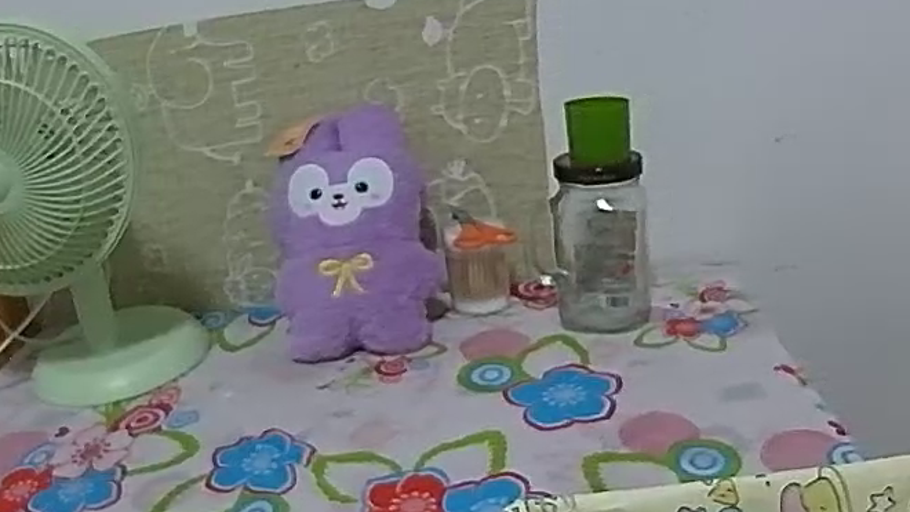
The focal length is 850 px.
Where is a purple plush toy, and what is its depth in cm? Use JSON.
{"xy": [356, 278], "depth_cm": 67.9}
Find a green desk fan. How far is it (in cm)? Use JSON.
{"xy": [11, 166], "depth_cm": 53.1}
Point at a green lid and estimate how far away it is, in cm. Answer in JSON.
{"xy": [600, 116], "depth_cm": 64.5}
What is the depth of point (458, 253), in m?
0.726
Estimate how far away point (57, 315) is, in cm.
81.2
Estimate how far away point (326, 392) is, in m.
0.647
